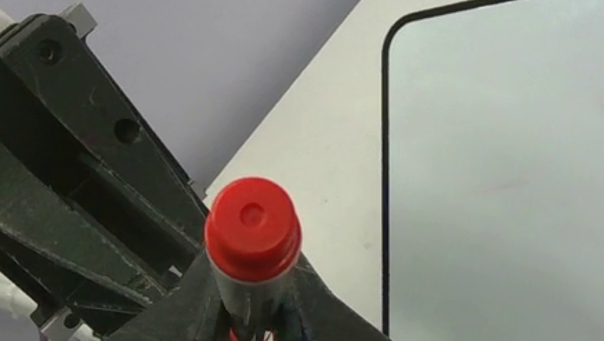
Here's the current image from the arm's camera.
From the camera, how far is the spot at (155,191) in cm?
roughly 17.5 centimeters
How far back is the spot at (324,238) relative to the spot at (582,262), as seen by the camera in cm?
roughly 28.1 centimeters
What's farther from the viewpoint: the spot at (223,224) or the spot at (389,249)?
the spot at (389,249)
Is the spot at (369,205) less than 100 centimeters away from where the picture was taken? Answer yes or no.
yes
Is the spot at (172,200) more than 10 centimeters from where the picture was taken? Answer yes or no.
yes
